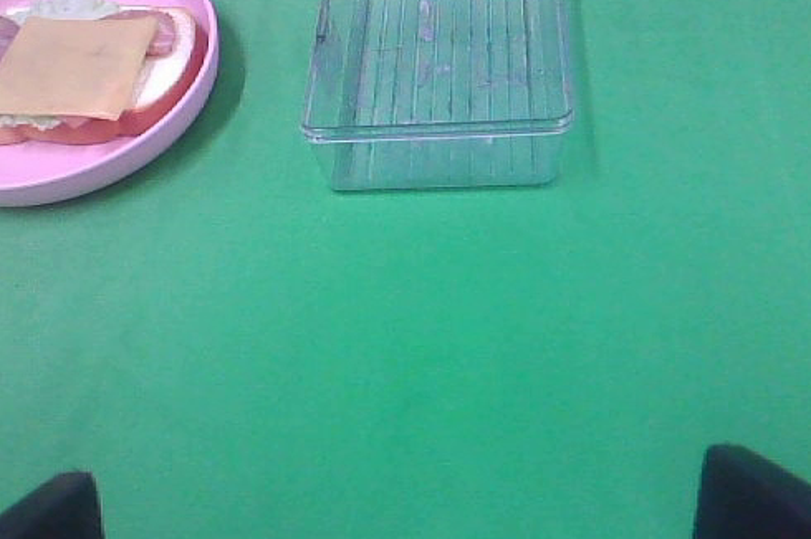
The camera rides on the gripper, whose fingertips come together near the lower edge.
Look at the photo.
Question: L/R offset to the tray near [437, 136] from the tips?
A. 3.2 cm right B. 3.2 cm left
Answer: A

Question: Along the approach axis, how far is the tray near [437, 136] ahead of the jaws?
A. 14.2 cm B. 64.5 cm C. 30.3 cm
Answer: C

